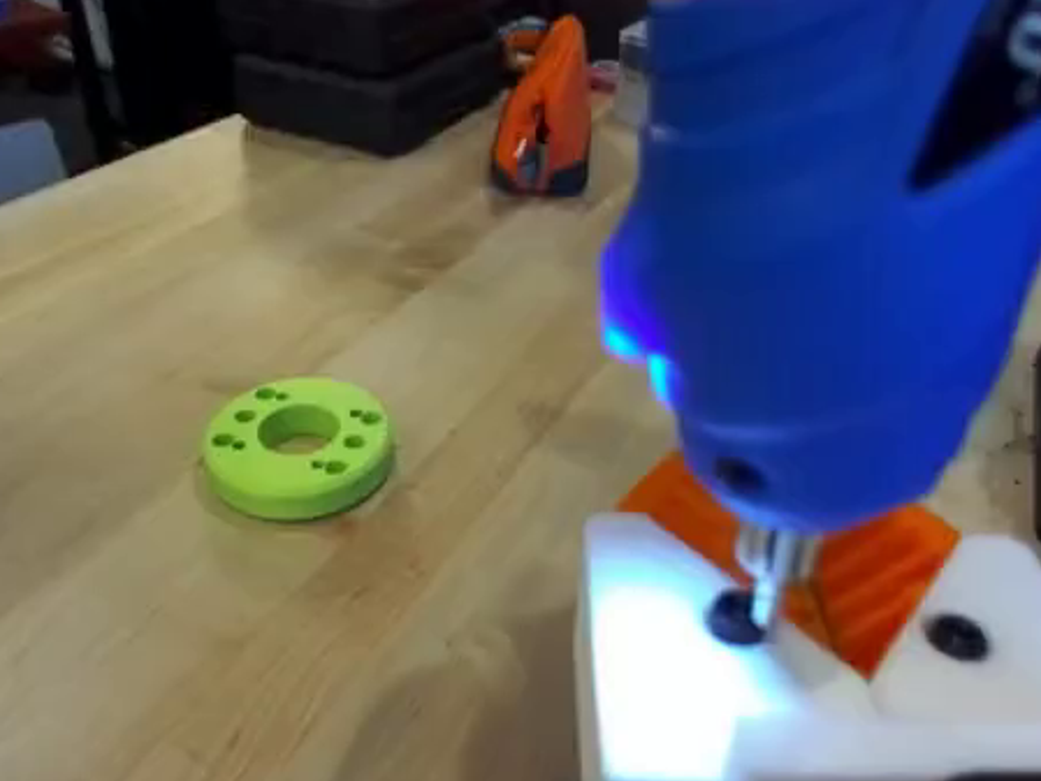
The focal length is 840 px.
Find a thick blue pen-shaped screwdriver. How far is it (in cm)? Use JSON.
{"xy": [858, 225], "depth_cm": 9.8}
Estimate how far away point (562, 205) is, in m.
0.684
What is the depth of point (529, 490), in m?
0.416
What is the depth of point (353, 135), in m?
0.731
